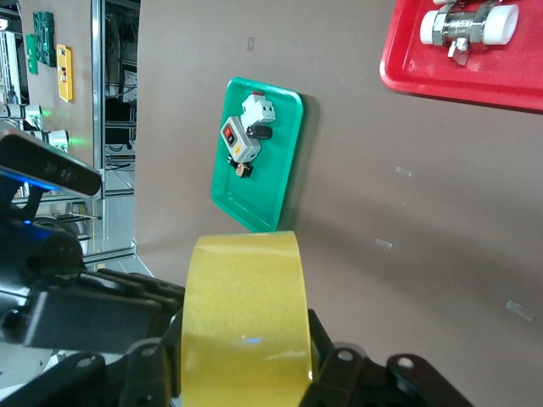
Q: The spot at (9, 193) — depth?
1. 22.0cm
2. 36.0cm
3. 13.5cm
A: 1. 22.0cm
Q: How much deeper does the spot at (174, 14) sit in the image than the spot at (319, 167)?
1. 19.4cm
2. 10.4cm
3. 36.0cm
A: 3. 36.0cm
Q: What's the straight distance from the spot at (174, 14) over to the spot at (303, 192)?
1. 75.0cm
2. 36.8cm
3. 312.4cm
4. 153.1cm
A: 1. 75.0cm
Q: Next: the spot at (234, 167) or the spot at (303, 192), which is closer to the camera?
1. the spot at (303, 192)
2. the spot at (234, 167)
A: 1. the spot at (303, 192)
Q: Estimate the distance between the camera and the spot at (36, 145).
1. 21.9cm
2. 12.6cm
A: 1. 21.9cm
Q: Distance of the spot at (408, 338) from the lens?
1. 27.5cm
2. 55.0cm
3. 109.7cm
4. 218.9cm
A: 2. 55.0cm
